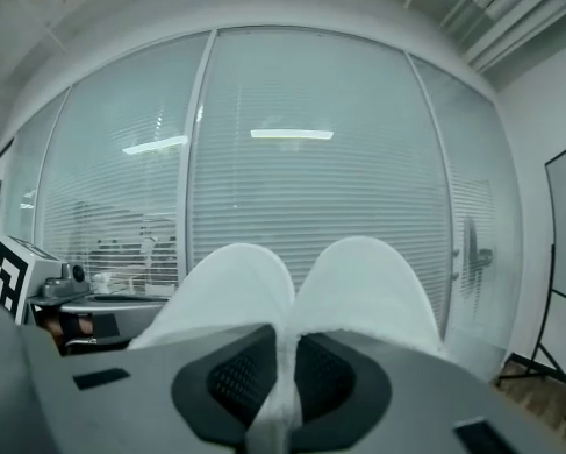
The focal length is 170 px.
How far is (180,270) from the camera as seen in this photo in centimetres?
51.2

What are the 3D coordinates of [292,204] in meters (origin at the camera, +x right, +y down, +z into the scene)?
(0.030, -0.074, 0.565)

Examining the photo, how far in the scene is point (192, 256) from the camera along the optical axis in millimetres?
532

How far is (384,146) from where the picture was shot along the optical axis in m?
0.60

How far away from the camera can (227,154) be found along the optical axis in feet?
1.85

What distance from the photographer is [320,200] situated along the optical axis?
0.57 meters

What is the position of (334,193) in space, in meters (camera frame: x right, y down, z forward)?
(0.173, -0.113, 0.575)

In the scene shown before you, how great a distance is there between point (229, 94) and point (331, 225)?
631 millimetres

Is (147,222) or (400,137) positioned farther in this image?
(400,137)

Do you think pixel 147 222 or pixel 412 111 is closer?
pixel 147 222

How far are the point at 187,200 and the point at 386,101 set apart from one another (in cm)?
90.8

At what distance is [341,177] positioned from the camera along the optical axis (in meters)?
0.58

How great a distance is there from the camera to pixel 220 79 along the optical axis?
0.58m

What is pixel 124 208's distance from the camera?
0.52 m

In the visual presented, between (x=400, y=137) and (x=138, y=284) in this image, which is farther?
(x=400, y=137)

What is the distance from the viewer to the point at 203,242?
0.54 meters

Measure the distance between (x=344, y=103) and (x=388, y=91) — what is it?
0.28m

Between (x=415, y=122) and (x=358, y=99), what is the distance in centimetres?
29.4

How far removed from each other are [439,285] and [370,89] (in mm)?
915

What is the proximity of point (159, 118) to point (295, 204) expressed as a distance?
2.104 feet

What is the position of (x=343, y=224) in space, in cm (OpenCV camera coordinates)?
(20.3, -1.0, 57.0)
